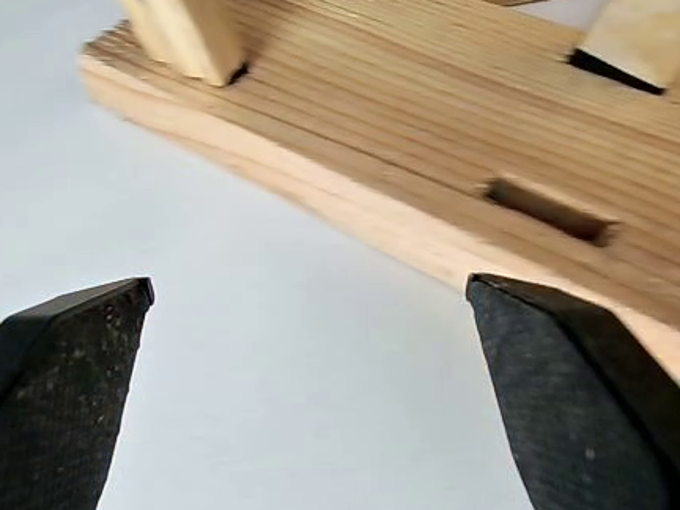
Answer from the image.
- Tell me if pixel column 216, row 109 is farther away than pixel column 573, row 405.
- Yes
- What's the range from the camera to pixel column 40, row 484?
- Roughly 2.3 inches from the viewpoint.
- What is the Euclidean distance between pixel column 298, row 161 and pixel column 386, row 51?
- 2.9 inches or so.
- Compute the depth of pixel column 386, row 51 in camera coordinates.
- Approximately 8.1 inches.
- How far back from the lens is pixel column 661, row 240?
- It's 6.0 inches away.
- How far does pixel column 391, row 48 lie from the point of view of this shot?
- About 8.1 inches.
